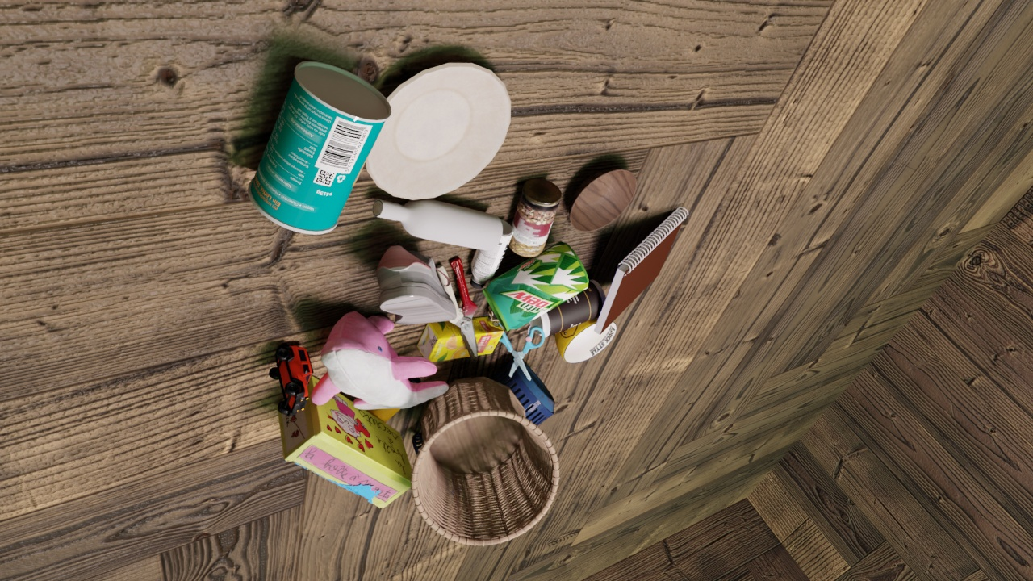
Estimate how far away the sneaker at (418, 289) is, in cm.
102.3
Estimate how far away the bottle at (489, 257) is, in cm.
109.1
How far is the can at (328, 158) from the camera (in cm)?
76.2
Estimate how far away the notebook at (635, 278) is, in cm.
129.7
